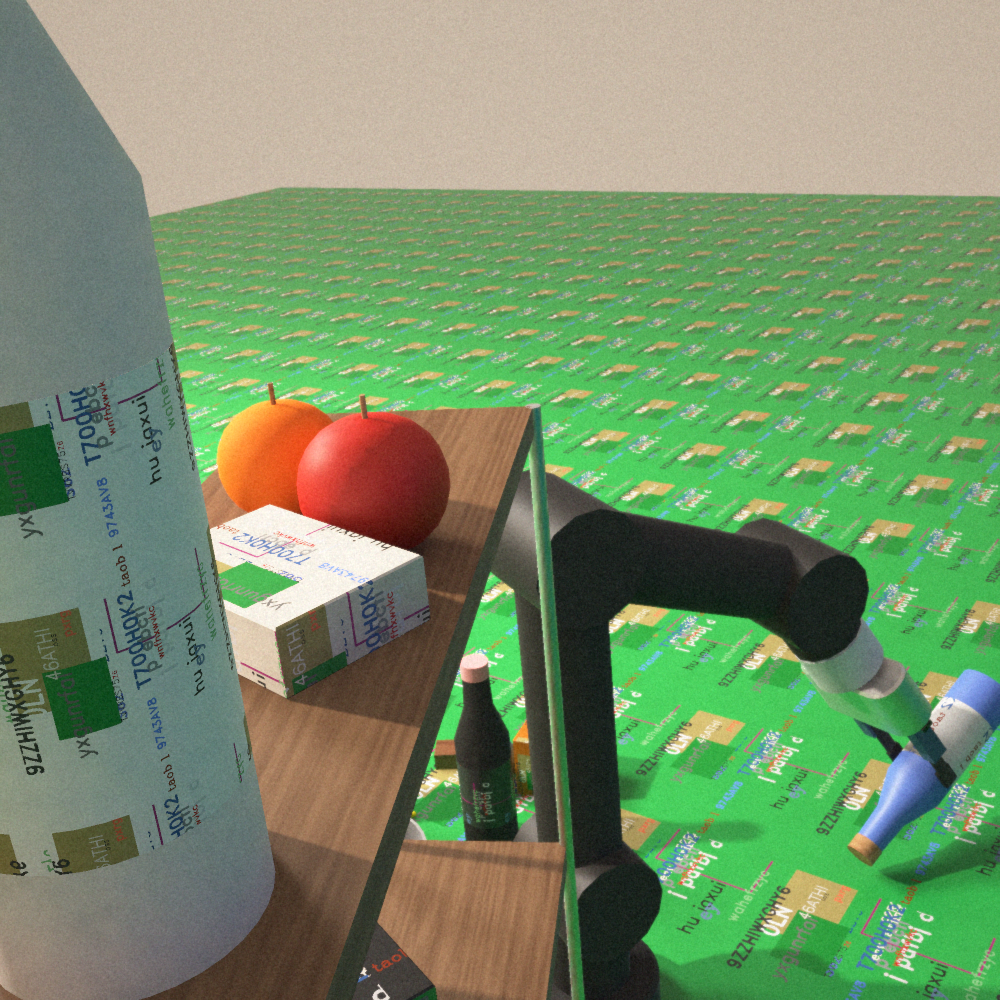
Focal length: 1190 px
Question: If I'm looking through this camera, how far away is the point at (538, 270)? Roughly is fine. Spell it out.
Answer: four hundred twenty-one centimetres

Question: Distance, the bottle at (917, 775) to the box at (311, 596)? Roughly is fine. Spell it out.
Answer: ninety-seven centimetres

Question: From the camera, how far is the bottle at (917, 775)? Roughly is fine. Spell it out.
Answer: one hundred twenty-one centimetres

